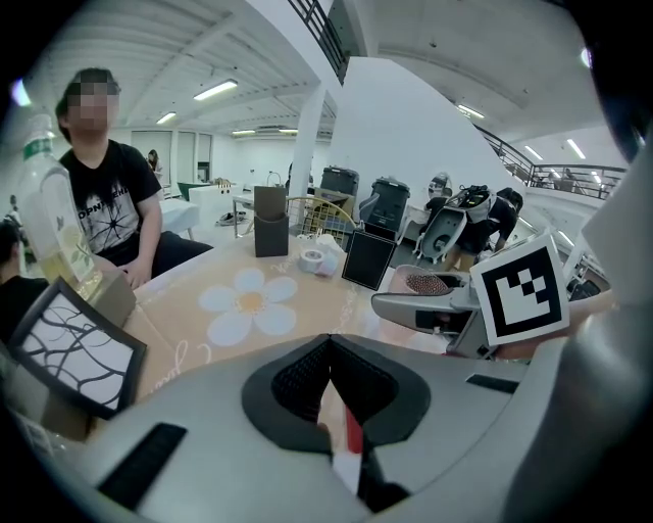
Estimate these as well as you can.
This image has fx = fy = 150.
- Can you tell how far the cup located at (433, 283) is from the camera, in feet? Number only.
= 0.7
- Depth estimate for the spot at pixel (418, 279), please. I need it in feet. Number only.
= 0.7
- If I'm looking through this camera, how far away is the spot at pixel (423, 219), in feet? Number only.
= 7.9
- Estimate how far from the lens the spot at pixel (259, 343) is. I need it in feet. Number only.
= 0.6
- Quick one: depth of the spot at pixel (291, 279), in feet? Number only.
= 1.0
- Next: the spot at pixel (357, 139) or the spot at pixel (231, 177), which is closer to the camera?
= spot at pixel (357, 139)
